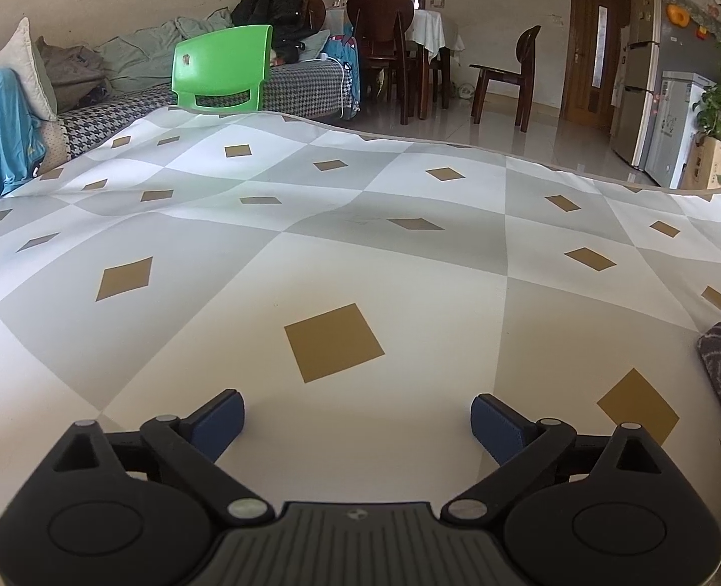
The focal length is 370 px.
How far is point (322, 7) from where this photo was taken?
5.342ft

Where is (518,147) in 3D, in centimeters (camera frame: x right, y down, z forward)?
(87.9, -81.8, 185.6)

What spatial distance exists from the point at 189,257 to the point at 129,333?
84 mm

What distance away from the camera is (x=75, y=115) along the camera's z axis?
0.565m

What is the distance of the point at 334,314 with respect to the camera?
204mm

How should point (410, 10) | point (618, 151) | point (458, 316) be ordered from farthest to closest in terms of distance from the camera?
point (618, 151), point (410, 10), point (458, 316)

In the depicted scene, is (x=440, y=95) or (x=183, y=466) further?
(x=440, y=95)

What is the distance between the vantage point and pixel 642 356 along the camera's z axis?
0.172m

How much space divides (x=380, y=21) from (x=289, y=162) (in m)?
1.718

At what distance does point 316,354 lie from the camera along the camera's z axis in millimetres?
179

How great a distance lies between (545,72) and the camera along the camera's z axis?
10.737ft

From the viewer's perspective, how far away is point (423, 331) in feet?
0.634

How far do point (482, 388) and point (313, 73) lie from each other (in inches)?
62.36

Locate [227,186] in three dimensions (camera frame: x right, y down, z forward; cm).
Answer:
(-17.6, -14.2, 46.2)

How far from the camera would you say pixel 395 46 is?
176.7 centimetres

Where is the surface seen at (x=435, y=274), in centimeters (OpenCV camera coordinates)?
(4.7, -1.2, 23.6)

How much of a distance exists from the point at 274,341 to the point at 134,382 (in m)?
0.077

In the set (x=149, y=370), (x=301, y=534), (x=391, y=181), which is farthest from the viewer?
(x=391, y=181)

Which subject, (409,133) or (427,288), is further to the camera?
(409,133)

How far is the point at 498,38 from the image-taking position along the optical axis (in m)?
3.236

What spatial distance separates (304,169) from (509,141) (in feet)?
6.221

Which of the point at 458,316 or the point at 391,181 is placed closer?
the point at 458,316

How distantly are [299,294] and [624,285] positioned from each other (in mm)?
247
